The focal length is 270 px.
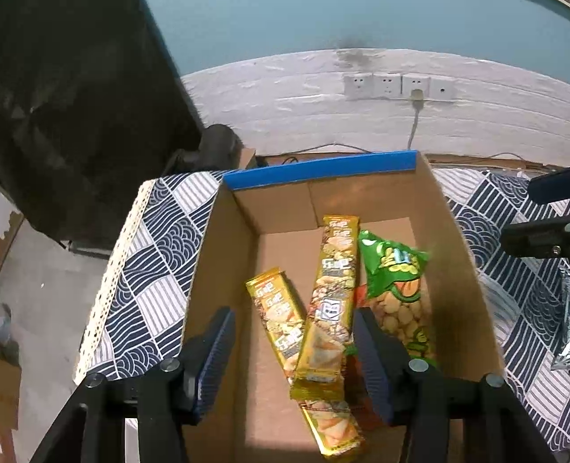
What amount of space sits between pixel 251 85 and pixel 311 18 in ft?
0.955

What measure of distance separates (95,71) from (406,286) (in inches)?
28.49

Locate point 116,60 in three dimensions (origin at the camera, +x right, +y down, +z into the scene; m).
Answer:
(-0.423, -0.432, 0.484)

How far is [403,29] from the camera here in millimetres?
530

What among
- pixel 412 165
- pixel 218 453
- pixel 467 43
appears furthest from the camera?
pixel 467 43

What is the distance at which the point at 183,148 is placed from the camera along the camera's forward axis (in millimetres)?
827

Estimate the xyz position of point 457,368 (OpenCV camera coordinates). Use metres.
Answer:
(0.153, 0.120, 0.183)

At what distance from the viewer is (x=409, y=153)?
26.4cm

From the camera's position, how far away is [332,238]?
12.23 inches

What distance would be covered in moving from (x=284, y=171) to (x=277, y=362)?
208 mm

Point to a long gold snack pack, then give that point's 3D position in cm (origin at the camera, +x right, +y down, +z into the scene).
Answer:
(332, 298), at (4.5, 6.4, 25.1)

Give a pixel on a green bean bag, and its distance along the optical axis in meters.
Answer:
(396, 285), 0.208 meters

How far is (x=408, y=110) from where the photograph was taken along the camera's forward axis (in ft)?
2.426

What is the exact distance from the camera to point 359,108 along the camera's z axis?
778mm

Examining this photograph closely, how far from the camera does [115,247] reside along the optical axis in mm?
412

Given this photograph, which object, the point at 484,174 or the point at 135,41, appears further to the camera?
the point at 135,41

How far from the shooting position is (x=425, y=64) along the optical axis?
1.951 ft

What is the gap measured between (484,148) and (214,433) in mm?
1091

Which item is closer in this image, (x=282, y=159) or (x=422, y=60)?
(x=422, y=60)
